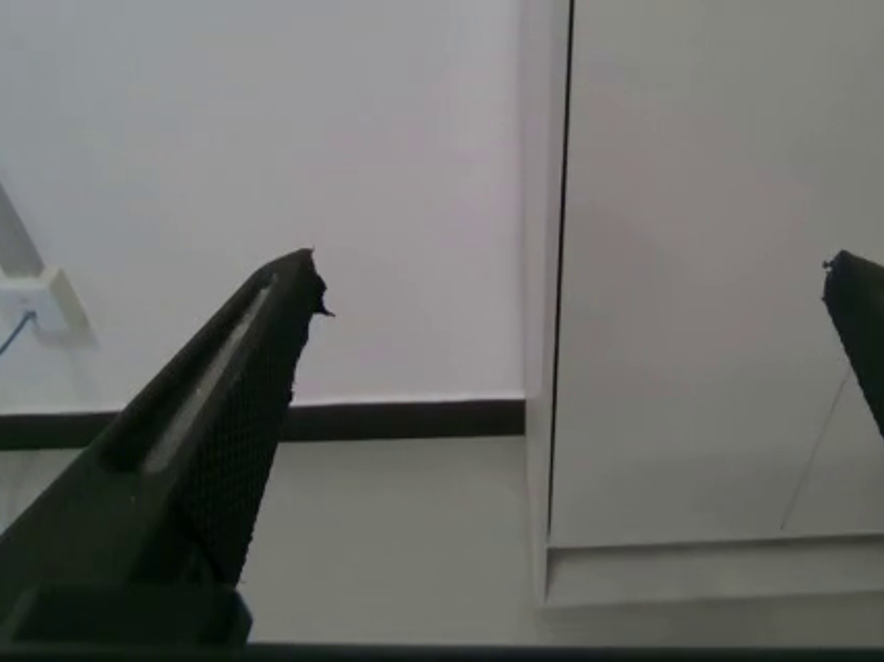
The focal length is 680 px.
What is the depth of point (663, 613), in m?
0.877
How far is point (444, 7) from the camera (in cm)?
69.3
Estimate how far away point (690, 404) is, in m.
0.641
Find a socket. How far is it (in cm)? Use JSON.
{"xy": [42, 292], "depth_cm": 83.3}
